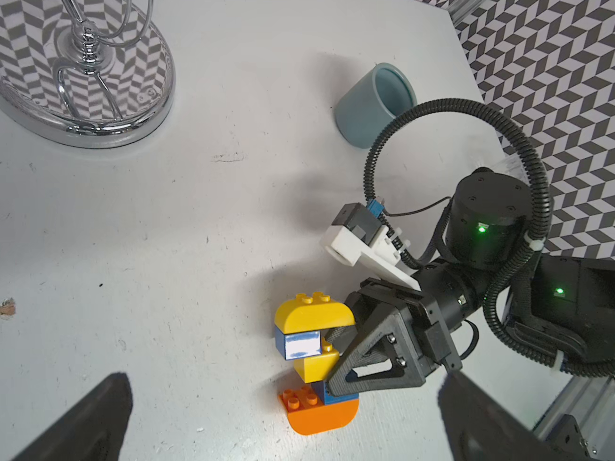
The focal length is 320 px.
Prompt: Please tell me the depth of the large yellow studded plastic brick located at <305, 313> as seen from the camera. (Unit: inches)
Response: about 10.3 inches

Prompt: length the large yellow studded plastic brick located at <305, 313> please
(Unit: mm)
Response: about 62 millimetres

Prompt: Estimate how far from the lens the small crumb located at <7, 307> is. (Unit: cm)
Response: about 21.5 centimetres

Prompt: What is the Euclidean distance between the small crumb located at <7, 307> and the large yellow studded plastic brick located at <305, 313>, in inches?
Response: about 8.5 inches

